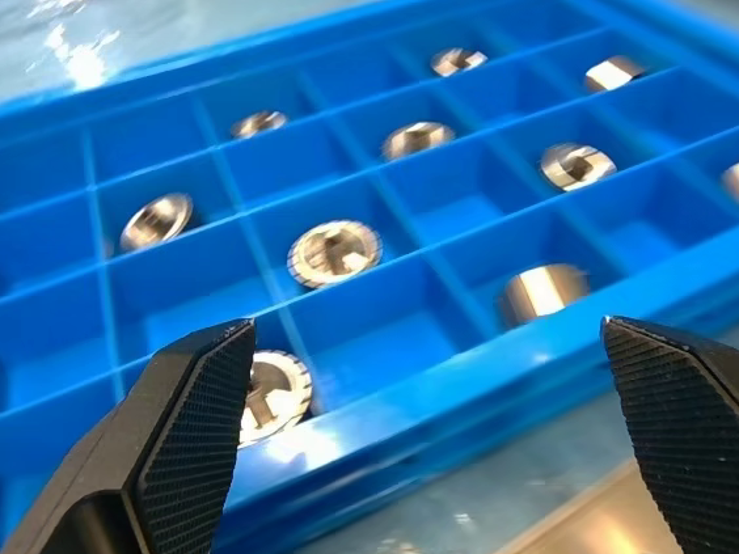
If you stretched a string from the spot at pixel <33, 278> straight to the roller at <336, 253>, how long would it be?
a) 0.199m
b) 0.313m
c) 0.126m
c
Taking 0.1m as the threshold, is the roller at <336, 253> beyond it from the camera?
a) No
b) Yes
b
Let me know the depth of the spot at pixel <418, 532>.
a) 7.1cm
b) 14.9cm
b
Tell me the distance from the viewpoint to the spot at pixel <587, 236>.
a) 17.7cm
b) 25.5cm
a
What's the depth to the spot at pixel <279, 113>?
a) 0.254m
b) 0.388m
a
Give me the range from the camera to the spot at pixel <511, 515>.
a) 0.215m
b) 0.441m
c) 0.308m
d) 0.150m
d
